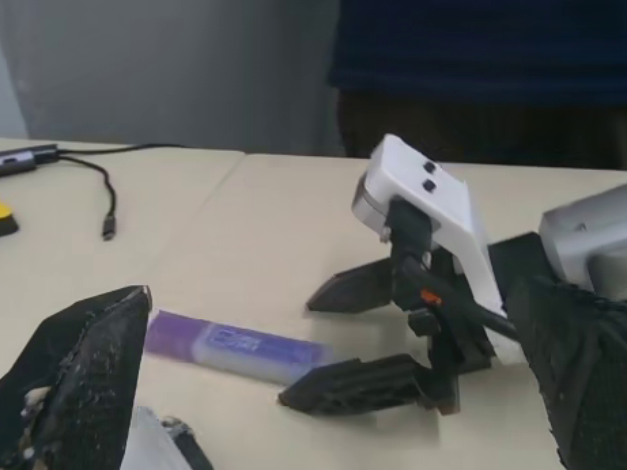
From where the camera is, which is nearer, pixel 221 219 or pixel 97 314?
pixel 97 314

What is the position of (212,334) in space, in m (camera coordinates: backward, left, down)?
(-0.300, 0.057, 0.057)

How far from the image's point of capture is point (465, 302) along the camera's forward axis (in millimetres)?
230

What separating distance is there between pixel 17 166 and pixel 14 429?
0.564m

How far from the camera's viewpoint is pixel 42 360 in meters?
0.067

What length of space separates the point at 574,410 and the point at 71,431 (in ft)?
0.236

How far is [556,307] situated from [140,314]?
0.232 ft

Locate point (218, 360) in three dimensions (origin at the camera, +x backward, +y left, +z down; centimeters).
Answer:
(-29.0, 5.2, 6.9)

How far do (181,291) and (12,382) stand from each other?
29.6 centimetres

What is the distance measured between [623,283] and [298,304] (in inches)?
7.18

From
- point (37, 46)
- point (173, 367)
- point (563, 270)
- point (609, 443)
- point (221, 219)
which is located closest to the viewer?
point (609, 443)

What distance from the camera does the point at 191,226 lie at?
43.7cm

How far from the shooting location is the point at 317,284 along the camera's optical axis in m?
0.358

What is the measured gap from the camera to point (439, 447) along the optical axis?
0.788ft

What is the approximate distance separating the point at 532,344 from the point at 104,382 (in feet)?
0.237

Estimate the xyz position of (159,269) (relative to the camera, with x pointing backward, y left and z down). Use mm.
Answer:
(-380, 110, 25)

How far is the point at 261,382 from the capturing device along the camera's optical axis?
0.283 m

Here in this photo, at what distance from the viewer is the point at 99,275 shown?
37.8 centimetres

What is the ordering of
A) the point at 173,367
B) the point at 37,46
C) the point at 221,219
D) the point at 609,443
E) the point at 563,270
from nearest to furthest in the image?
the point at 609,443
the point at 563,270
the point at 173,367
the point at 221,219
the point at 37,46

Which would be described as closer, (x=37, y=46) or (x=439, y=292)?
(x=439, y=292)

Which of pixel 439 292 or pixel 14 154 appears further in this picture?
pixel 14 154

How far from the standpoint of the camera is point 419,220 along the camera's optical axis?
226 millimetres

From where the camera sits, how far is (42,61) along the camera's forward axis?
2.734ft
